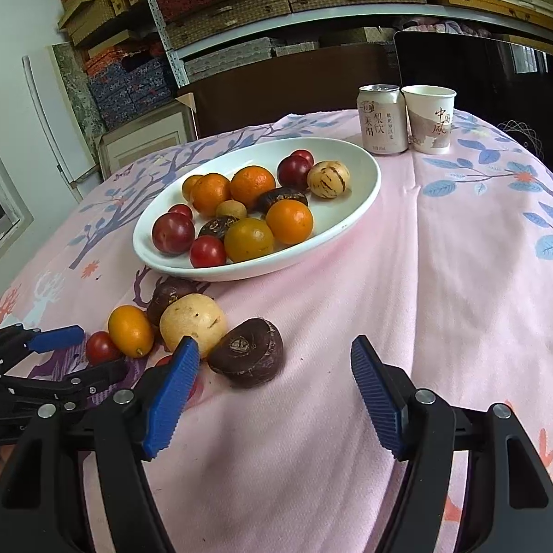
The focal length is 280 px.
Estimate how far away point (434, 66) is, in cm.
68.3
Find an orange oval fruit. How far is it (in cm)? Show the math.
Position in the image: (252, 181)
Edges: (234, 199), (267, 170)
Apparent size = √((267 − 234)² + (199 − 170)²) = 44 px
Physical size ≈ 4.3 cm
Depth = focal length × physical size / apparent size = 280 × 4.3 / 44 = 27.4 cm
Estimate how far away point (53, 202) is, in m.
1.074
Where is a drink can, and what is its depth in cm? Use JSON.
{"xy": [383, 113], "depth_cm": 29.2}
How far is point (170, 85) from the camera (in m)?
1.094
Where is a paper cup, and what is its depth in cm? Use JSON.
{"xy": [429, 104], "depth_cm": 25.8}
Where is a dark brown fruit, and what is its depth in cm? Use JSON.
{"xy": [250, 354], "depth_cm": 15.1}
